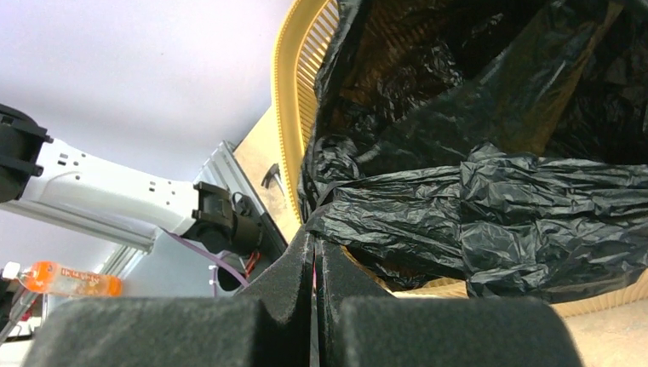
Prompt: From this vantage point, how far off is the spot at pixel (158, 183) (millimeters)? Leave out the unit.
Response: 499

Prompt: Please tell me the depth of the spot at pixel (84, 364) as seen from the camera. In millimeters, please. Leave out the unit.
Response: 29

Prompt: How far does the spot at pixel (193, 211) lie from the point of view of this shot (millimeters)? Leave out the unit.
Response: 514

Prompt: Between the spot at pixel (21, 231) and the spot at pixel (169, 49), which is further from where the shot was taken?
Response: spot at pixel (21, 231)

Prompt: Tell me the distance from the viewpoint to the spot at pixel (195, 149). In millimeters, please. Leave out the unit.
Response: 825

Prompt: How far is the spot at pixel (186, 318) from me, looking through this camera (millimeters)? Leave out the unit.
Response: 32

